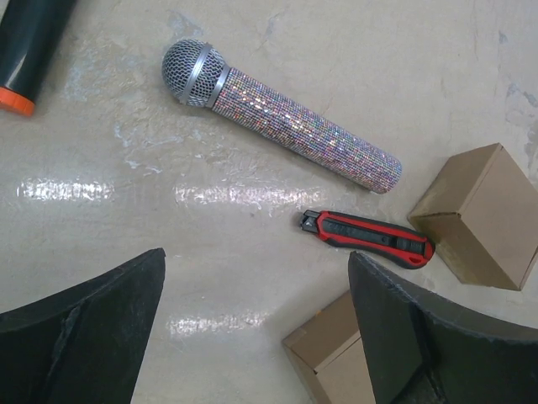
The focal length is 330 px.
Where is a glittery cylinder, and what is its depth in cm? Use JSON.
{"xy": [245, 101], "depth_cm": 26.4}
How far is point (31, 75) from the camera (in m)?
0.226
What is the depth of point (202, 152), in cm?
28.9
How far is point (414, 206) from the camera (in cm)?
36.3
